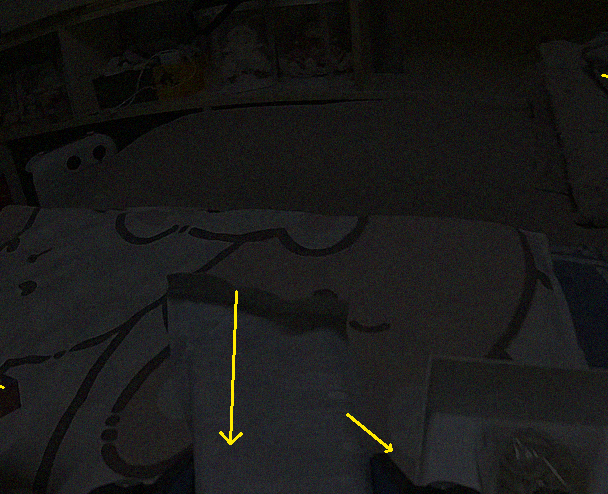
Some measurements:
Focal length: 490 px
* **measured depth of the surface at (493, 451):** 246 mm
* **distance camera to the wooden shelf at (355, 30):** 917 mm
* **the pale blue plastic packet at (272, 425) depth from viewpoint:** 132 mm
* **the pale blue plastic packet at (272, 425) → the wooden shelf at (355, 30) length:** 930 mm
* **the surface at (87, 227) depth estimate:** 572 mm
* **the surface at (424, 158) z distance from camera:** 739 mm
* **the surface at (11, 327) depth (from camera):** 425 mm
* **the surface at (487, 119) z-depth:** 864 mm
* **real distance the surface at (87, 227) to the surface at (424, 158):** 492 mm
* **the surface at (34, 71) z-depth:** 1241 mm
